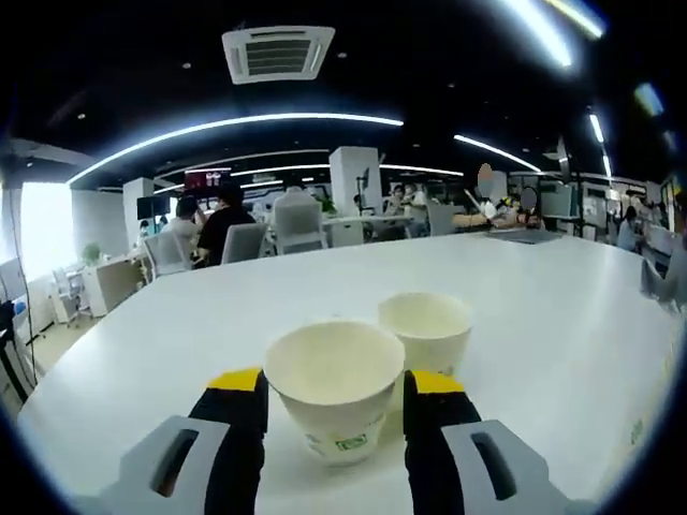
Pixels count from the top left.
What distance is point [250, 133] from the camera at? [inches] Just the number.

154.3

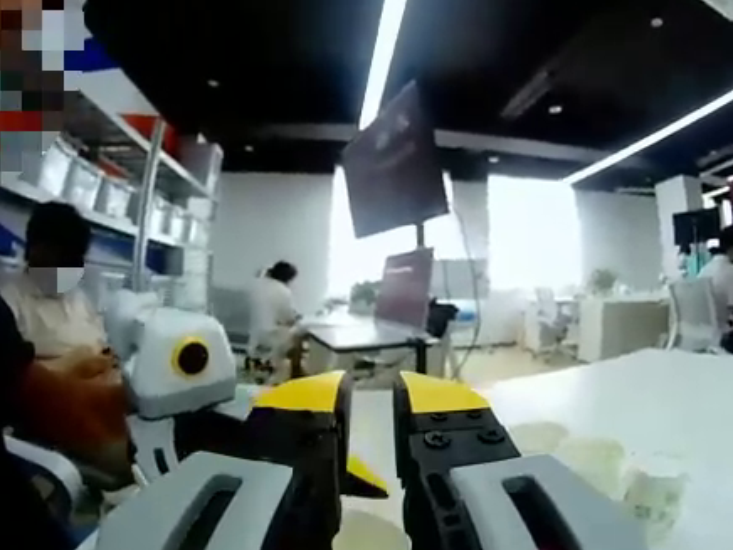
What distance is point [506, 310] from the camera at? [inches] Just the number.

188.4

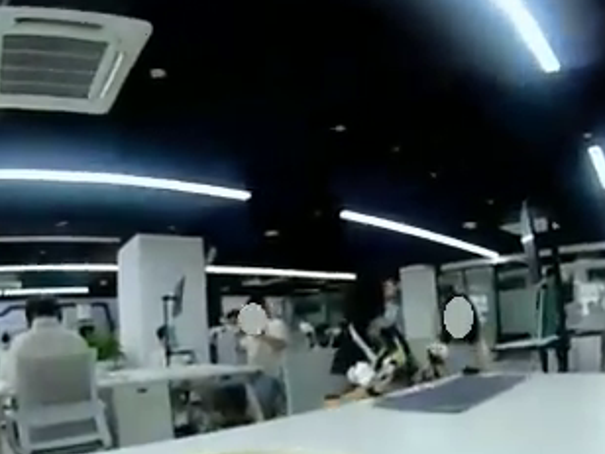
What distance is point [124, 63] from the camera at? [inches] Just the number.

82.3

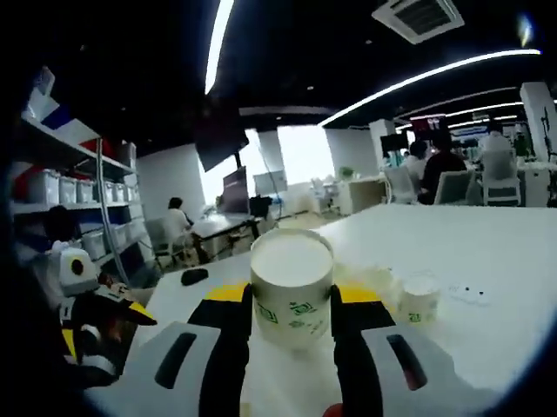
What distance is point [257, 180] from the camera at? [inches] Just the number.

186.9

